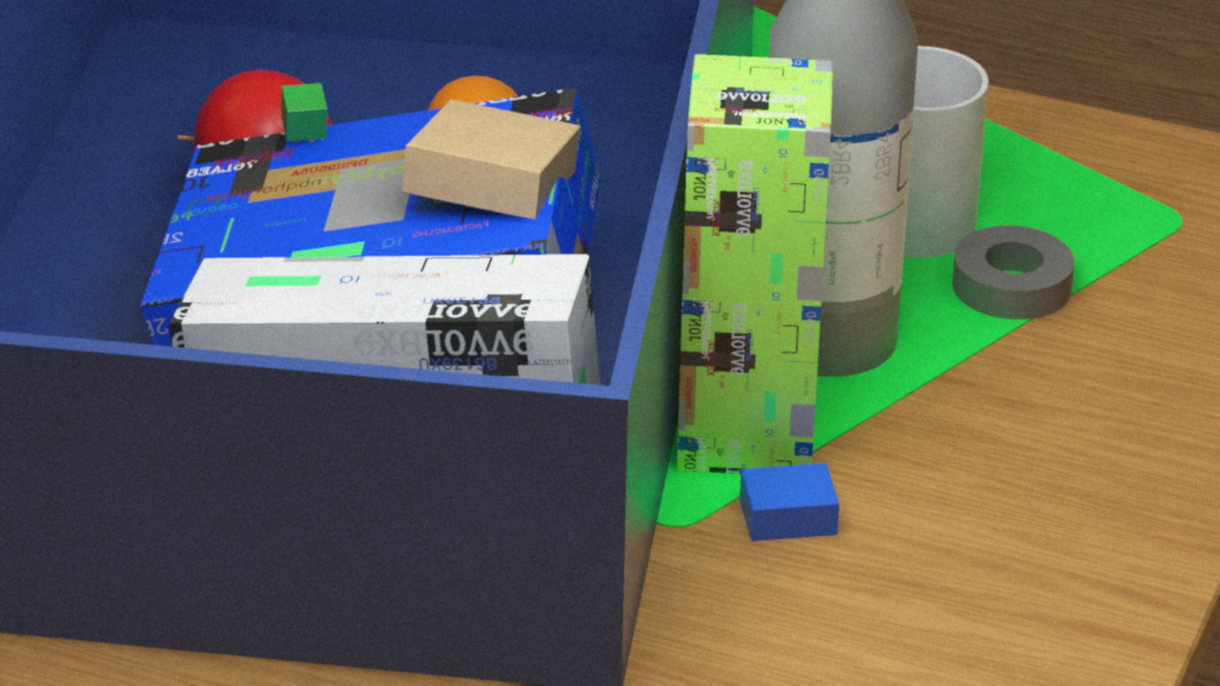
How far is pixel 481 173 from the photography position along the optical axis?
1.950 meters

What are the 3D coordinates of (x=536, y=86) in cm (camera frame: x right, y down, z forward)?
(-4.4, -15.2, 231.1)

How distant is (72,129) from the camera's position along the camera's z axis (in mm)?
2261

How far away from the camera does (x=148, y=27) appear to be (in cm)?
236.1

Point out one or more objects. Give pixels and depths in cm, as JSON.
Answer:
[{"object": "box", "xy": [490, 158], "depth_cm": 194.9}]

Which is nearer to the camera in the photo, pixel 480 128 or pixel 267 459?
pixel 267 459

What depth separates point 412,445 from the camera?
70.22 inches

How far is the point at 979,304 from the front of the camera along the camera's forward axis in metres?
2.121

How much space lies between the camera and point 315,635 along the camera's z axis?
6.083 ft

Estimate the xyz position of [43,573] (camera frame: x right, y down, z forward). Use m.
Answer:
(-0.270, 0.110, 1.855)

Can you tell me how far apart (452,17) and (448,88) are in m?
0.155

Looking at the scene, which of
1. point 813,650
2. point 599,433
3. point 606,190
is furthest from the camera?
point 606,190

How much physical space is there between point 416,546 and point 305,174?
30.2 cm

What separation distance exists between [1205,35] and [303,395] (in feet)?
7.921

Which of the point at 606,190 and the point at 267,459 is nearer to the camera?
the point at 267,459

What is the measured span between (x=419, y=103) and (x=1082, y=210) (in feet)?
1.291

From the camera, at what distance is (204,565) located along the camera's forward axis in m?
1.839

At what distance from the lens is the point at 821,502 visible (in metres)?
1.945
